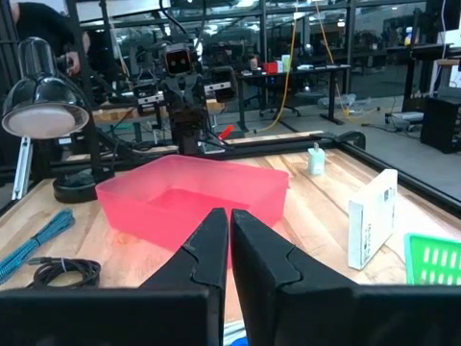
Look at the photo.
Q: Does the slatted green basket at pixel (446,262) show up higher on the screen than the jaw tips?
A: no
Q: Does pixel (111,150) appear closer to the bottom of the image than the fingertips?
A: no
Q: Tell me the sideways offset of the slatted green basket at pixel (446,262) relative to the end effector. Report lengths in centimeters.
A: right 22
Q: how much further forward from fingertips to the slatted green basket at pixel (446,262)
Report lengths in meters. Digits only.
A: 0.15
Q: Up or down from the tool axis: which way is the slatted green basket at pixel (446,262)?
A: down
